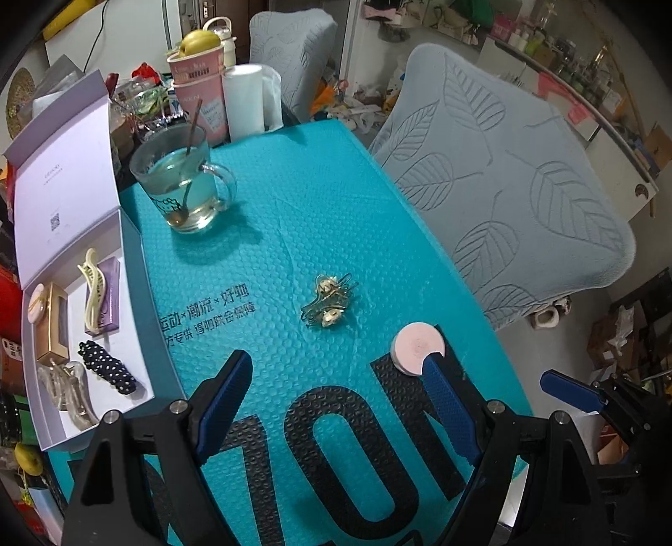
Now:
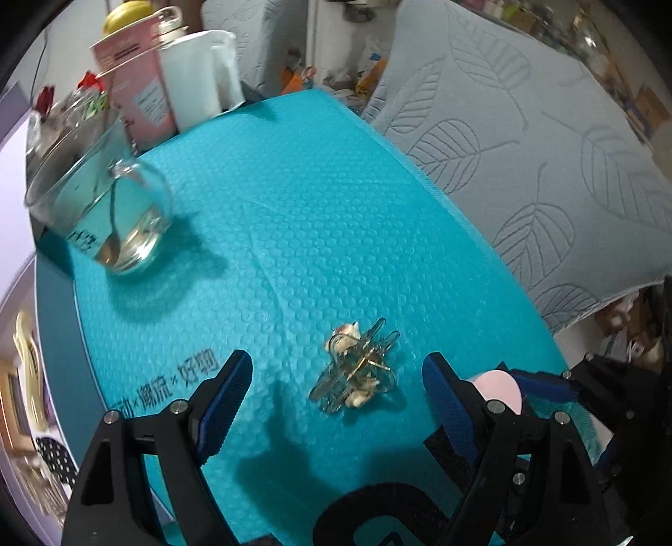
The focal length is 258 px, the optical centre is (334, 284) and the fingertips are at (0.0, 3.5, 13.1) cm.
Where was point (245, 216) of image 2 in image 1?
[277, 209]
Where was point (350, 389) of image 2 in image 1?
[325, 311]
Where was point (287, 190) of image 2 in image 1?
[306, 195]
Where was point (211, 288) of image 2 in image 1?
[251, 249]
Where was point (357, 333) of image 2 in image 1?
[334, 282]
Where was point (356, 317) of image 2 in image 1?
[337, 277]
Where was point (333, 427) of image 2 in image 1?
[313, 339]
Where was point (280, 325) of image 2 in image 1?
[290, 275]
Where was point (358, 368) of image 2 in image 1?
[330, 296]
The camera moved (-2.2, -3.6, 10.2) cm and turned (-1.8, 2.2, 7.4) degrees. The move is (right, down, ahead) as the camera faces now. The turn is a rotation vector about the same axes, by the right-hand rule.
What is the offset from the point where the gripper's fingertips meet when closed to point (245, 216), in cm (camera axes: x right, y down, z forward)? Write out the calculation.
Match in image 1: (277, 209)
Lens distortion: too large to triangulate
Depth ≈ 18.6 cm
Right of the camera ≈ -6.9 cm
Down from the camera ≈ -5.3 cm
Offset = (right, down, depth) - fingertips = (-6.9, -5.3, 18.6) - (0.0, 3.5, 13.1) = (-6.9, -8.8, 5.5) cm
Between the fingers? no
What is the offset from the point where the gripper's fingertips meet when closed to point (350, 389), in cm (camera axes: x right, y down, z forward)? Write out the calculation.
Match in image 1: (325, 311)
Lens distortion: small
Corrected for the turn = (325, 311) rotated by (1.8, -2.2, -7.4) degrees = (318, 304)
Disparity in y = 304 - 389 = -85 px
Pixels from centre = 304 - 284 = 20 px
Depth = (focal length × move down - pixels from centre × move ahead) / disparity = (258 × (-3.6) - 20 × 10.2) / (-85) = (-928.8 - 204) / (-85) = -1132.8 / (-85) = 13.3 cm
Right of the camera ≈ 0.9 cm
Down from the camera ≈ 5.7 cm
Offset = (right, down, depth) - fingertips = (0.9, 5.7, 13.3) - (0.0, 3.5, 13.1) = (0.9, 2.2, 0.2) cm
Between the fingers? no
